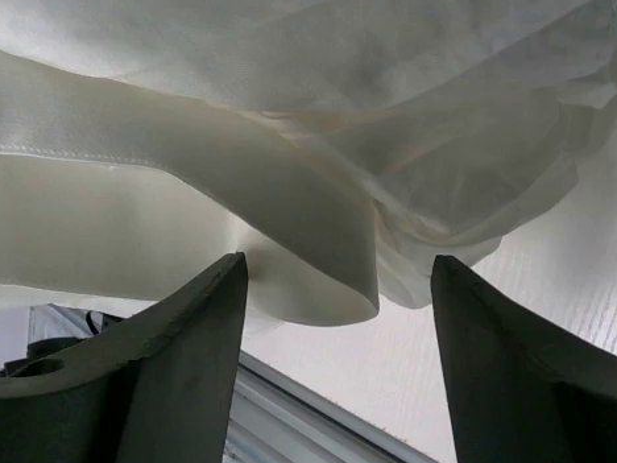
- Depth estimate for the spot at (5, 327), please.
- Measured from the camera, the spot at (5, 327) is 71.9 centimeters away.
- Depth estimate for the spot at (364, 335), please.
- Measured from the camera, the spot at (364, 335) is 38.4 centimeters away.
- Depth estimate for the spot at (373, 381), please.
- Measured from the camera, the spot at (373, 381) is 37.4 centimeters away.
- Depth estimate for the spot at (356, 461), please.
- Measured from the camera, the spot at (356, 461) is 37.6 centimeters away.
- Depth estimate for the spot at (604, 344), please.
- Measured from the camera, the spot at (604, 344) is 27.5 centimeters away.
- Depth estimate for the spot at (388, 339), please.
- Measured from the camera, the spot at (388, 339) is 36.9 centimeters away.
